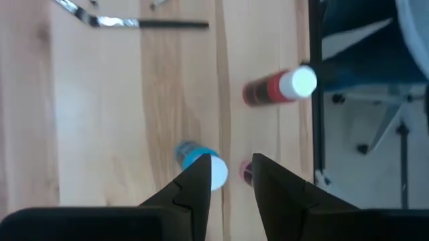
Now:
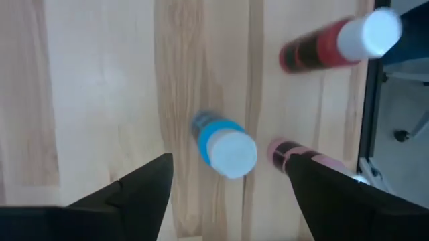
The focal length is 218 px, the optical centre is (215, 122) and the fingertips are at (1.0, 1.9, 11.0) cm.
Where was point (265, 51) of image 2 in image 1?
[231, 90]
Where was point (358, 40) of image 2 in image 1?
[291, 87]
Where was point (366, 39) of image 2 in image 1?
[295, 86]
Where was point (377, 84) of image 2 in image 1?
[320, 111]
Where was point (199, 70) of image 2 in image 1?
[180, 108]
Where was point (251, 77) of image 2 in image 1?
[222, 111]
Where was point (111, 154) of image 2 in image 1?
[107, 183]
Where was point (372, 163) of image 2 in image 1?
[325, 174]
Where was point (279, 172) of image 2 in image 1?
[250, 187]
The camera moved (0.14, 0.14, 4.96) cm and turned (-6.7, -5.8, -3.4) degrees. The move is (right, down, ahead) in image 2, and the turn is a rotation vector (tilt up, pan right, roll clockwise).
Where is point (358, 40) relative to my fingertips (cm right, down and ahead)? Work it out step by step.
Same point in image 1: (291, 87)
Lens distortion: small
With the camera's turn undone = (291, 87) rotated by (6.7, 5.8, 3.4) degrees = (322, 64)
Shift in x = 322 - 358 = -36 px
Pixels from centre = 322 - 215 = 107 px
Depth = (focal length · move right - pixels from centre · move ahead) / shift = (218 · 0.14 - 107 · 4.96) / (-36) = (30.52 - 530.72) / (-36) = -500.2 / (-36) = 13.9 cm
Right of the camera = (x - centre x) · depth / focal length = (358 - 215) · 13.9 / 218 = 9.1 cm
Down from the camera = (y - centre y) · depth / focal length = (40 - 122) · 13.9 / 218 = -5.2 cm
Offset = (right, down, depth) - fingertips = (9.1, -5.2, 13.9) - (1.0, 1.9, 11.0) = (8.1, -7.1, 2.9) cm
Would the fingertips close on that exact spot? no
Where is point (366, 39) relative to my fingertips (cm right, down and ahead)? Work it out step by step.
Same point in image 1: (295, 86)
Lens distortion: small
With the camera's turn undone = (295, 86) rotated by (6.7, 5.8, 3.4) degrees = (327, 63)
Shift in x = 327 - 366 = -39 px
Pixels from centre = 327 - 215 = 112 px
Depth = (focal length · move right - pixels from centre · move ahead) / shift = (218 · 0.14 - 112 · 4.96) / (-39) = (30.52 - 555.52) / (-39) = -525 / (-39) = 13.5 cm
Right of the camera ≈ 9.5 cm
Down from the camera ≈ -5.2 cm
Offset = (right, down, depth) - fingertips = (9.5, -5.2, 13.5) - (1.0, 1.9, 11.0) = (8.5, -7.1, 2.5) cm
Would the fingertips close on that exact spot? no
